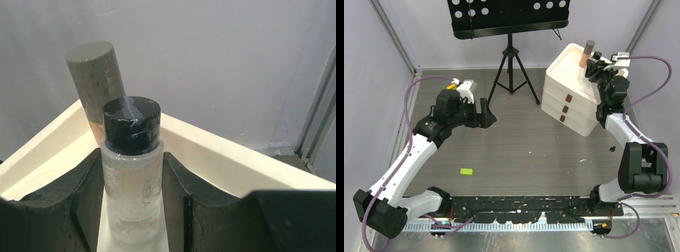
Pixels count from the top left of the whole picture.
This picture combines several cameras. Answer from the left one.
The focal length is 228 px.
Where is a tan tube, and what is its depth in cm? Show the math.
Location: (95, 79)
Endpoints: (79, 99), (122, 83)
Apparent size = sqrt((122 - 79)**2 + (99 - 83)**2) = 46 px
Actual size ~ 2.9 cm
Depth = focal length * actual size / apparent size = 228 * 2.9 / 46 = 14.4 cm
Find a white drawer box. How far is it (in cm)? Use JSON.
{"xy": [224, 154], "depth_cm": 16.2}
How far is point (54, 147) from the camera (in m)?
0.242
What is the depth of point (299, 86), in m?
0.420
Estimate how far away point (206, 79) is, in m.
0.426
